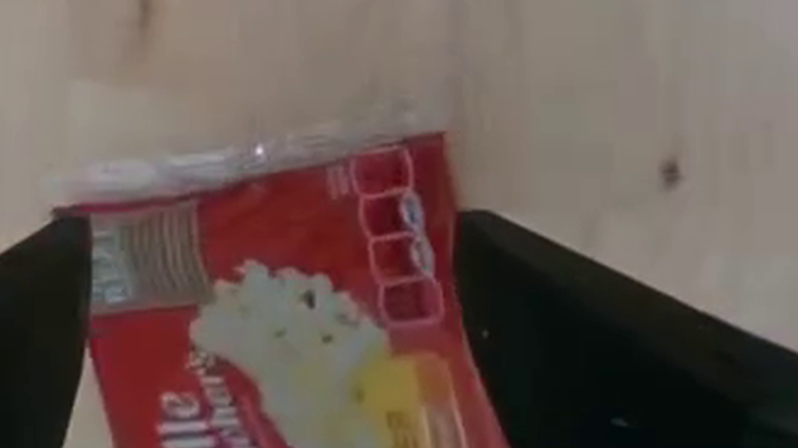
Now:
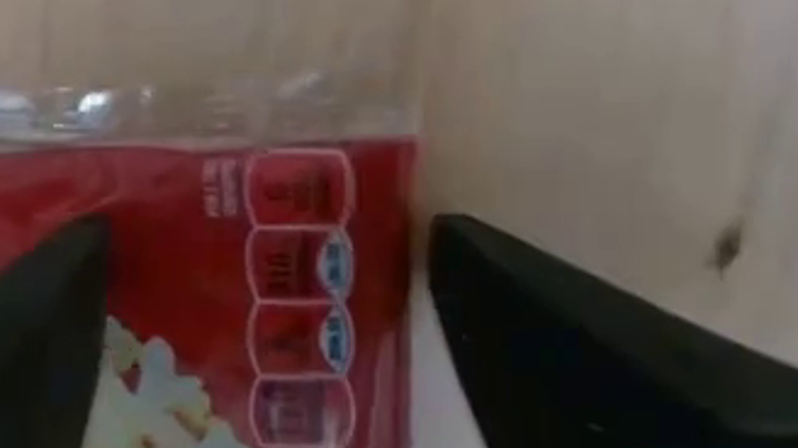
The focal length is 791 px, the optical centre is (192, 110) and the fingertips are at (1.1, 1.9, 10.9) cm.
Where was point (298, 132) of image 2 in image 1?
[375, 142]
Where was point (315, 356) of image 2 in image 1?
[411, 267]
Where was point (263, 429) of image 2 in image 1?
[390, 315]
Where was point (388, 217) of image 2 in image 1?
[437, 178]
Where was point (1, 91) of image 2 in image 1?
[212, 152]
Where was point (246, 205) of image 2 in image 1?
[354, 186]
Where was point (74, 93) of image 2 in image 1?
[250, 147]
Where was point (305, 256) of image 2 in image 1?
[393, 210]
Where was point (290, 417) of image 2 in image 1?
[404, 305]
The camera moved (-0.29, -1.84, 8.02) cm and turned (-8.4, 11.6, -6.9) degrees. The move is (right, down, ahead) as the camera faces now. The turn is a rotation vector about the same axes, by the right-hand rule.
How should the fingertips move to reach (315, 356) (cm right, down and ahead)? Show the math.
In image 1: (411, 267)
Lens distortion: small
With the camera's turn undone = (411, 267) rotated by (8.4, -11.6, 6.9) degrees = (231, 160)
Parallax in y = 160 - 356 = -196 px
Pixels from centre = 160 - 110 = 50 px
Depth = (focal length * move down - pixels from centre * move ahead) / parallax = (791 * (-1.84) - 50 * 8.02) / (-196) = (-1455.44 - 401) / (-196) = -1856.44 / (-196) = 9.5 cm
Right of the camera = (x - centre x) * depth / focal length = (315 - 192) * 9.5 / 791 = 1.5 cm
Down from the camera = (y - centre y) * depth / focal length = (356 - 110) * 9.5 / 791 = 3.0 cm
From the fingertips = (right, down, depth) - fingertips = (1.5, 3.0, 9.5) - (1.1, 1.9, 10.9) = (0.4, 1.1, -1.4) cm
If I closed now, would that point be between the fingertips? yes
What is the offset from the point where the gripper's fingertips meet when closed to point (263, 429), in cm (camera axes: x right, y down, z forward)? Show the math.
In image 1: (390, 315)
Lens distortion: small
With the camera's turn undone = (390, 315) rotated by (8.4, -11.6, 6.9) degrees = (205, 203)
Parallax in y = 203 - 429 = -226 px
Pixels from centre = 203 - 110 = 93 px
Depth = (focal length * move down - pixels from centre * move ahead) / parallax = (791 * (-1.84) - 93 * 8.02) / (-226) = (-1455.44 - 745.86) / (-226) = -2201.3 / (-226) = 9.7 cm
Right of the camera = (x - centre x) * depth / focal length = (263 - 192) * 9.7 / 791 = 0.9 cm
Down from the camera = (y - centre y) * depth / focal length = (429 - 110) * 9.7 / 791 = 3.9 cm
From the fingertips = (right, down, depth) - fingertips = (0.9, 3.9, 9.7) - (1.1, 1.9, 10.9) = (-0.2, 2.0, -1.2) cm
If I closed now, would that point be between the fingertips? maybe
